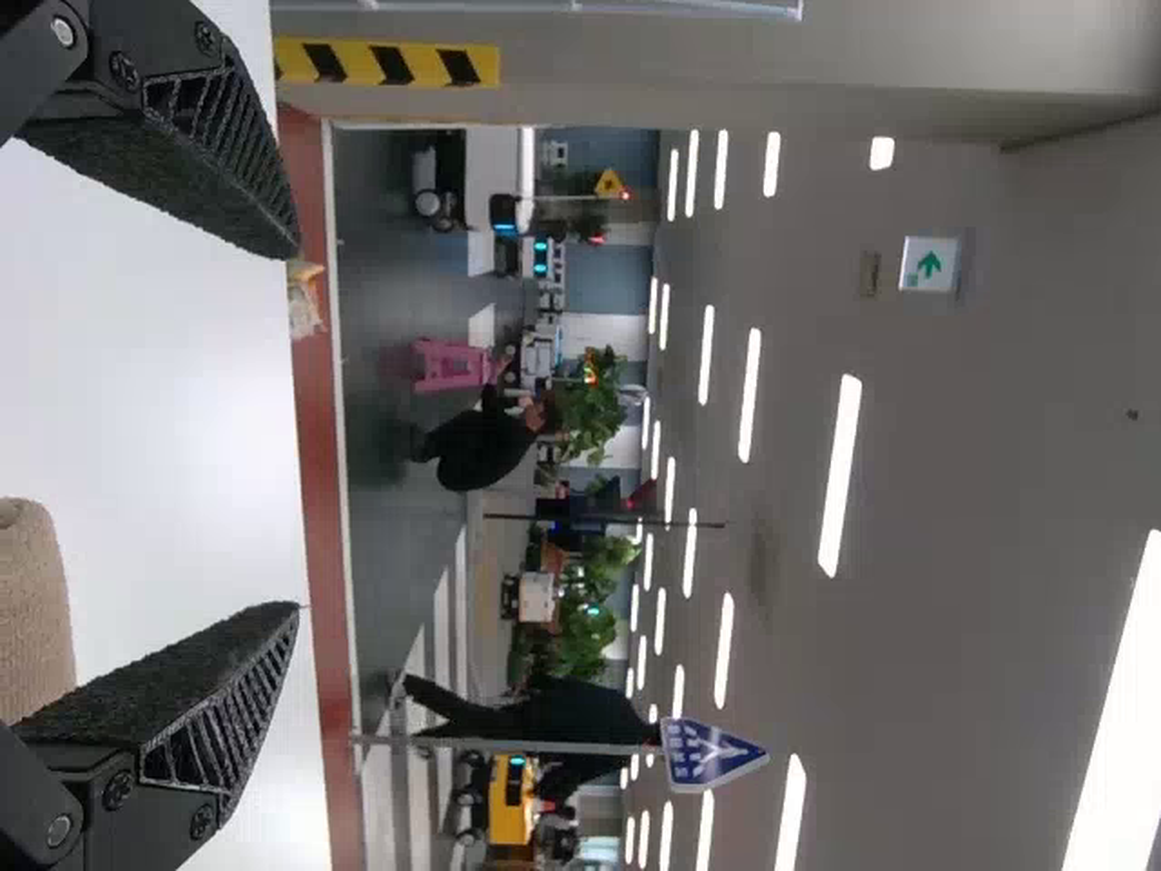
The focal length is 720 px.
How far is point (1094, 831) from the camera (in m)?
2.18
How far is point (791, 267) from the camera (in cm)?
563.4
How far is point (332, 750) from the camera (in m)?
3.25
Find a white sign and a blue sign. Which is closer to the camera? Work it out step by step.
White sign: at (933, 265), depth ~ 302.1 cm
Blue sign: at (712, 753), depth ~ 340.9 cm
Depths: 302.1 < 340.9
Closer to the camera: white sign
